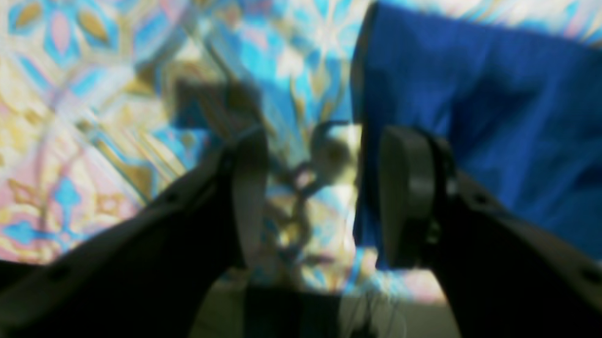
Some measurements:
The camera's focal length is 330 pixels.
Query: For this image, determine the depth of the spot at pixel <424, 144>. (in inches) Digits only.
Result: 3.5
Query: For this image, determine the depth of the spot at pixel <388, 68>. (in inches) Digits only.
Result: 6.5
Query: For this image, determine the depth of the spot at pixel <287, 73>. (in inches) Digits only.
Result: 6.7
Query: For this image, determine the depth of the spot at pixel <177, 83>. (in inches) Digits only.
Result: 6.8
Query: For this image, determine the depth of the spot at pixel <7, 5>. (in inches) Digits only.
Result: 6.6
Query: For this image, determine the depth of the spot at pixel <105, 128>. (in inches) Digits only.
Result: 7.2
